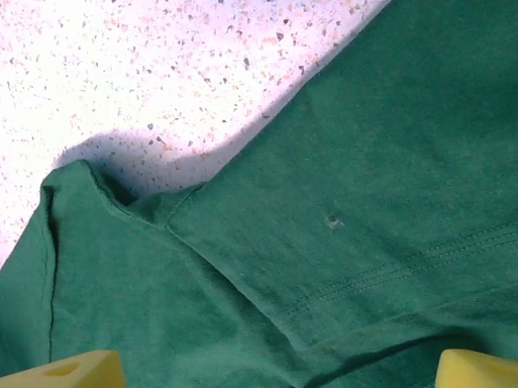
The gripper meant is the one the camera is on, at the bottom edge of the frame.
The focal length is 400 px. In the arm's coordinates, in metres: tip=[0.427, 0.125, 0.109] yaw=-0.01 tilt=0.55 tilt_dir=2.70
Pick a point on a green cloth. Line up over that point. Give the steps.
Green cloth: at (405, 218)
Going straight down, the gripper lands at: (382, 255)
Error right in the image ≈ 0.009 m
Error up in the image ≈ 0.018 m
Image right, in the arm's axes = (cos(yaw), sin(yaw)) = (cos(-0.01), sin(-0.01)) = (1.000, -0.010)
Image up, in the arm's axes = (-sin(yaw), cos(yaw)) = (0.010, 1.000)
Move = error right * image right + error up * image up = 0.009 * (1.000, -0.010) + 0.018 * (0.010, 1.000) = (0.009, 0.018) m
Target = tip + move = (0.427, 0.125) + (0.009, 0.018) = (0.436, 0.143) m
Distance to move = sqrt(0.009^2 + 0.018^2) = 0.02012 m
Already lined up (within 0.02 m)? 0.02012 >= 0.02, so no
